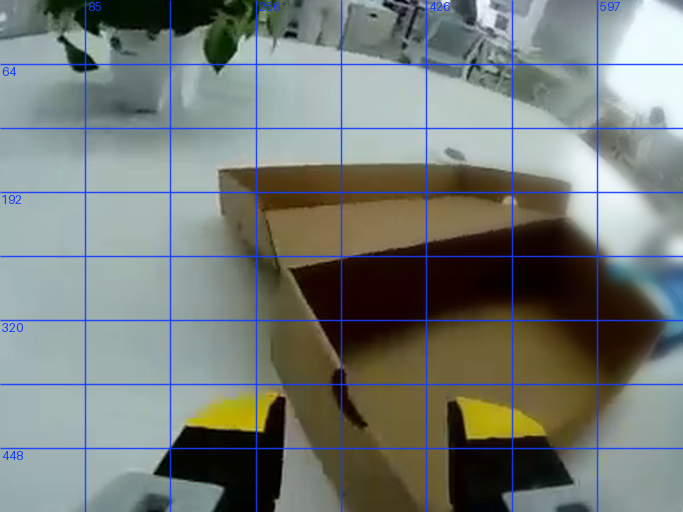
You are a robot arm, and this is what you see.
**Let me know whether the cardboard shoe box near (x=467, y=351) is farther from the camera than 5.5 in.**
Yes

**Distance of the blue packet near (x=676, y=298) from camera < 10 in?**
No

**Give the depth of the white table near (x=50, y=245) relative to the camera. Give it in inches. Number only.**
10.1

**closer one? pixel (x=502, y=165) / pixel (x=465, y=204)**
pixel (x=465, y=204)

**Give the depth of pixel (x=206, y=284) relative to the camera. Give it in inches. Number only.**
11.1

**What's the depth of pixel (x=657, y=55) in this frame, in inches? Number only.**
105.5

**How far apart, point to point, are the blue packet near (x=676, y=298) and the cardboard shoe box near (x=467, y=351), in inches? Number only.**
15.0

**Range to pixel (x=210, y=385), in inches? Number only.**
8.8

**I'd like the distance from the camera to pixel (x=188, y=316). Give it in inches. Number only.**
10.1

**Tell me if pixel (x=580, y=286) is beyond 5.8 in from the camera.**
Yes

